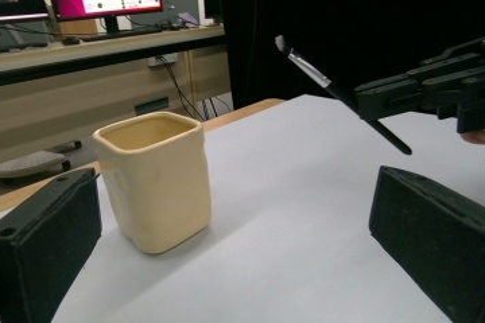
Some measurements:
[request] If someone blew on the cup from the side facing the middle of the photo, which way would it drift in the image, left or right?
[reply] left
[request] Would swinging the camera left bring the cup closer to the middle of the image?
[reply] yes
